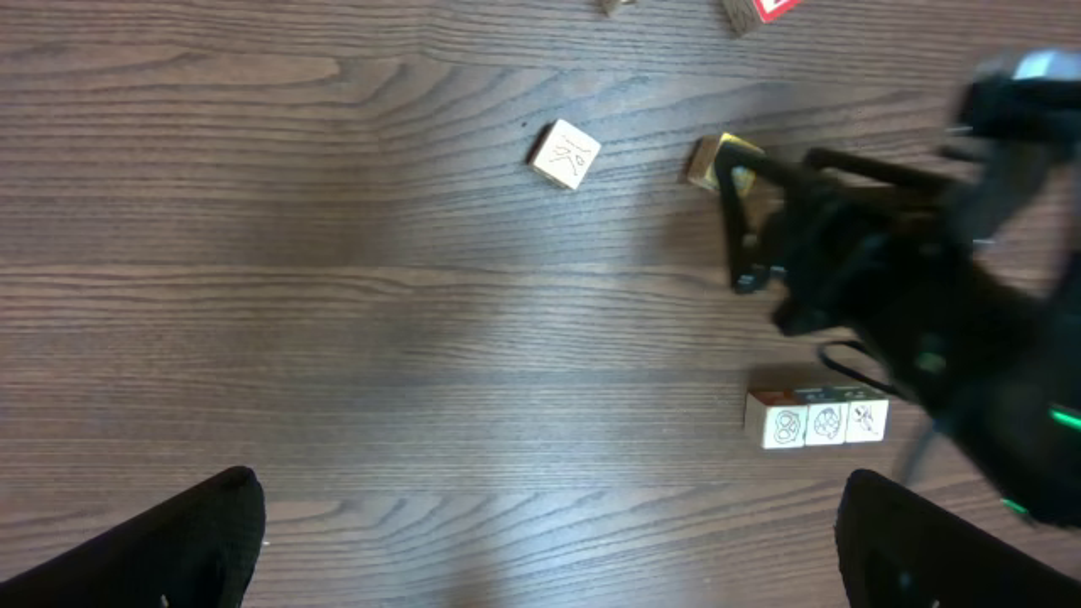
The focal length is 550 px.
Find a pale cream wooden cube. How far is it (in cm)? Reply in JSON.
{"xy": [568, 151], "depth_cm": 31.5}
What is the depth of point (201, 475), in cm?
35.8
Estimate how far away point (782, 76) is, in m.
0.350
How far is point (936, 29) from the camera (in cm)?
35.6
